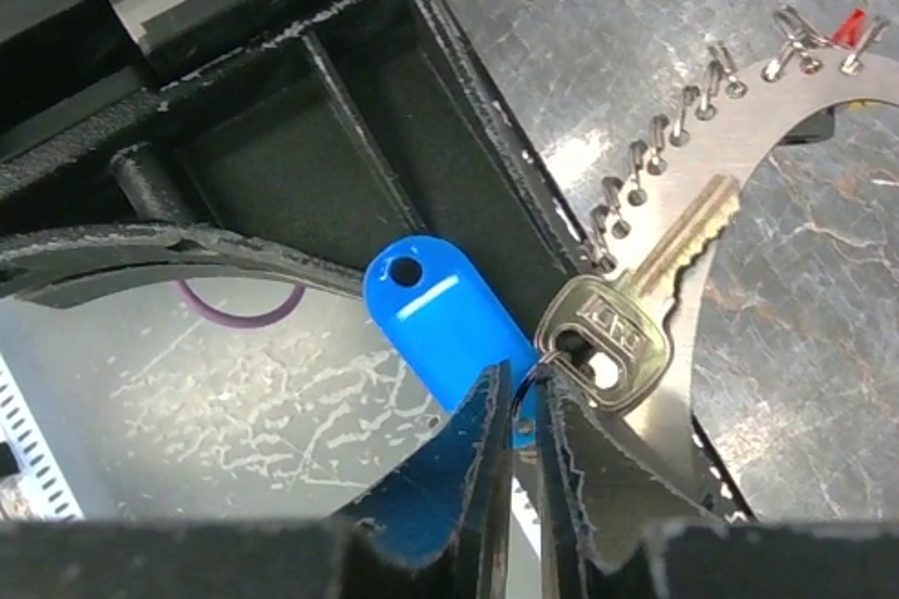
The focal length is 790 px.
> In a mirrored copy of this image, which would be further right, the small silver key at (602, 324) or the oblong blue plastic tag at (441, 316)?
A: the oblong blue plastic tag
B: the small silver key
A
> If the oblong blue plastic tag at (441, 316) and the small silver key at (602, 324) exchange spots in this image, where does the oblong blue plastic tag at (441, 316) sit relative to the small silver key at (602, 324), right or left?
A: left
B: right
B
